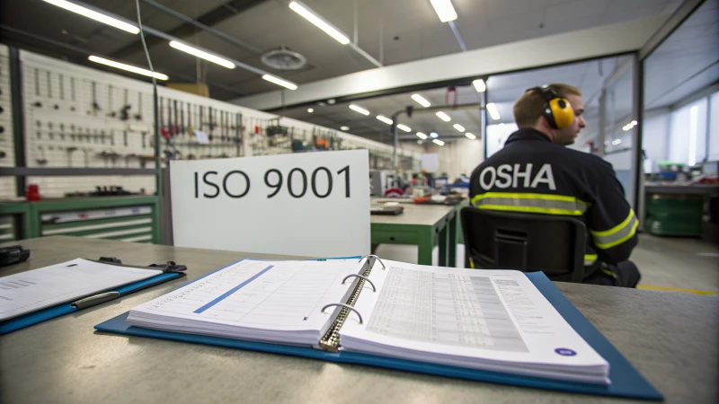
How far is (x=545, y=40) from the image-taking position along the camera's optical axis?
4051mm

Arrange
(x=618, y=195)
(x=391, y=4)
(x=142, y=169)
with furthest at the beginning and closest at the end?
(x=391, y=4) > (x=142, y=169) > (x=618, y=195)

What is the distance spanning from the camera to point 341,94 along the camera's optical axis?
19.1 ft

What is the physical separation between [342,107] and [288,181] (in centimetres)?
756

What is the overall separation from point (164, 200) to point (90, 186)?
2.41 metres

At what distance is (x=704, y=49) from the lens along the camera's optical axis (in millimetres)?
4898

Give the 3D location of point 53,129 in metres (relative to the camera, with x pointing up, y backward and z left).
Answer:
(0.66, -2.74, 2.79)

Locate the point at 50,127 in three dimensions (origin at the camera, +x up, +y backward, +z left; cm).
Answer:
(68, -272, 279)

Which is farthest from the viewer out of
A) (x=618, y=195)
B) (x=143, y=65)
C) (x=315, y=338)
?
(x=143, y=65)

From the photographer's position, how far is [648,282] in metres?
2.53

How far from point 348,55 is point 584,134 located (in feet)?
27.7

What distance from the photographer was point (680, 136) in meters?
7.24

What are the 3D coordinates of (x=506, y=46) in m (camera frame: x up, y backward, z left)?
(2.25, -4.33, -2.12)

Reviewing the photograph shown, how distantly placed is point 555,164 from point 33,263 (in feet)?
5.35

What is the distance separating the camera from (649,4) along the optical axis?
384 centimetres

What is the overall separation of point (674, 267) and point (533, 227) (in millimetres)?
3140

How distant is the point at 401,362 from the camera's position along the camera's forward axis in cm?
30

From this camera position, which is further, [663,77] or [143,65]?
[663,77]

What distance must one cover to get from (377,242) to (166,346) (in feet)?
3.58

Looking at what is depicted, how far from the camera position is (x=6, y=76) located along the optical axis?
2355 mm

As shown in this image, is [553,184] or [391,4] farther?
[391,4]

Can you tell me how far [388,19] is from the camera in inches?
169

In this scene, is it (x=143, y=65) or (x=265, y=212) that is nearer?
(x=265, y=212)
